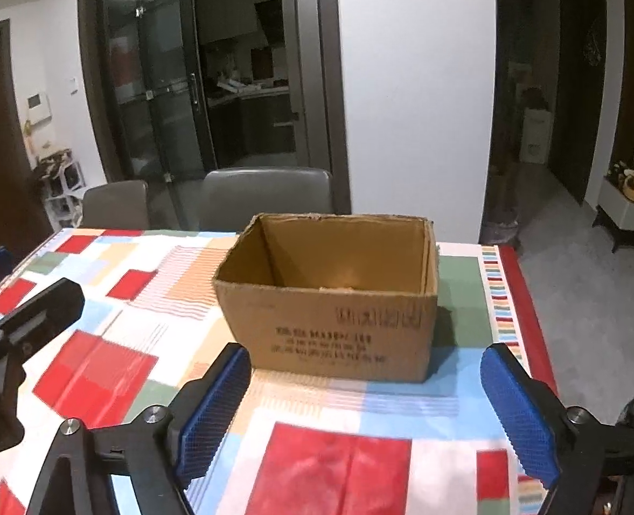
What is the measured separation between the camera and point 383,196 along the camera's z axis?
142.2cm

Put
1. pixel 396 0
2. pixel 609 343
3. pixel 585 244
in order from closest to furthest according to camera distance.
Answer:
pixel 396 0, pixel 609 343, pixel 585 244

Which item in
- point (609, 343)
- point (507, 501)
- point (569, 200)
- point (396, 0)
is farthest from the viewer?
point (569, 200)

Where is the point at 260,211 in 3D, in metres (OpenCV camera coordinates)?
(-0.133, -0.106, 0.774)

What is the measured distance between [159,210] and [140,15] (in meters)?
1.215

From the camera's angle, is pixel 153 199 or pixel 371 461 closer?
pixel 371 461

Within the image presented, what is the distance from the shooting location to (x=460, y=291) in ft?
1.615

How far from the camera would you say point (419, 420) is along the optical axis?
33.0cm

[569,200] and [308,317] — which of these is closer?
[308,317]

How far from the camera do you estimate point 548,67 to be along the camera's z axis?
2.301 metres

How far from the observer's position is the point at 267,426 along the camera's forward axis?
35.4 cm

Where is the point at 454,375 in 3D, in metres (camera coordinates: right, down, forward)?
(0.167, 0.149, 0.370)

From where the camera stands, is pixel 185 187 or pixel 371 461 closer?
pixel 371 461

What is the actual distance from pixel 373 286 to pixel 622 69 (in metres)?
2.333

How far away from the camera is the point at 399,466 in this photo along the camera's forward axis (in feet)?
0.949

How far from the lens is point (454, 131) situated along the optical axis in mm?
1163

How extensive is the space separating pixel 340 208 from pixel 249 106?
7.869ft

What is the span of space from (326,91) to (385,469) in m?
1.286

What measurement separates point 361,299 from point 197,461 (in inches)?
9.45

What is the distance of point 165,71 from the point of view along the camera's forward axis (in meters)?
1.417

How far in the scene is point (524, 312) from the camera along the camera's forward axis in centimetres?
42.8

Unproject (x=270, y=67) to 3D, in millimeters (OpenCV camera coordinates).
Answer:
(-613, -2190, 3393)

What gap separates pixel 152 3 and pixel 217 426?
1960mm
